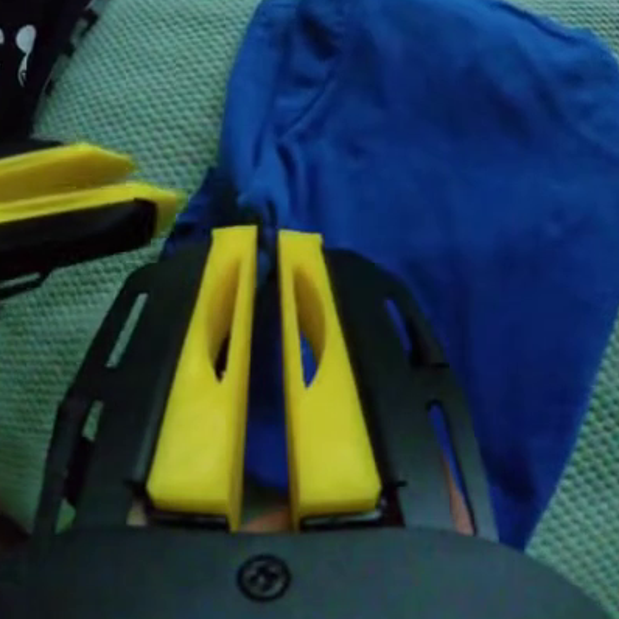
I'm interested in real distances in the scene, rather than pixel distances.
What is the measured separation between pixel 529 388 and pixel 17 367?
0.34m

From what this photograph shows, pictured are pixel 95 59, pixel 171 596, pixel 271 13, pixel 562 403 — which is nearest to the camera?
pixel 171 596

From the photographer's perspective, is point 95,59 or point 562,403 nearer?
point 562,403

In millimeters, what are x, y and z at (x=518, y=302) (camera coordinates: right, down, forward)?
(114, -2, 224)

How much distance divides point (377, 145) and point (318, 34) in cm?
8.9

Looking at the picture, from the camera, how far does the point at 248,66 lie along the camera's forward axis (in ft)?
0.86

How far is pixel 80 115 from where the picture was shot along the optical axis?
0.30m

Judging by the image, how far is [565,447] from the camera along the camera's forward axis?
0.20m

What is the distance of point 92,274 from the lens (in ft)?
0.93

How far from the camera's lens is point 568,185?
223 mm

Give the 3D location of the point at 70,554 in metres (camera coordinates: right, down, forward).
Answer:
(-0.031, 0.034, 0.049)

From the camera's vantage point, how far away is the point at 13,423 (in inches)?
11.09

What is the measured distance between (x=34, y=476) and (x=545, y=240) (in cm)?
37.7

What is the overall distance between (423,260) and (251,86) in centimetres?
15.7

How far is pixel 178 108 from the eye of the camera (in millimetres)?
287

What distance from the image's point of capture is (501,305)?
0.741ft

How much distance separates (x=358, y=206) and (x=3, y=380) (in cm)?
29.3

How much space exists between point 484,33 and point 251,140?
168 millimetres

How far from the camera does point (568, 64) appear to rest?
227 mm

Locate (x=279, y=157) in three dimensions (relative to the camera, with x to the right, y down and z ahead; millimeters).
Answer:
(-18, -90, 248)

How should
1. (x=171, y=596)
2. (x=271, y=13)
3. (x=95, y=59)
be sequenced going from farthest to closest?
(x=95, y=59) → (x=271, y=13) → (x=171, y=596)

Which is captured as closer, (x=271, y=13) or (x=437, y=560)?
(x=437, y=560)

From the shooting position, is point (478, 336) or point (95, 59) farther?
point (95, 59)
